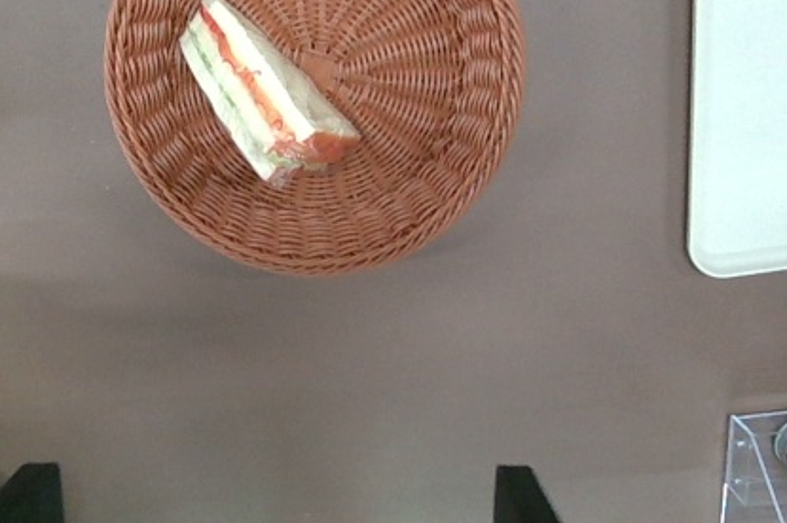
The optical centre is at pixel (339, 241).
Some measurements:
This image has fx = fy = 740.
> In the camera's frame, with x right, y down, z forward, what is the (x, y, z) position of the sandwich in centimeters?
(-4.9, -9.8, 47.3)
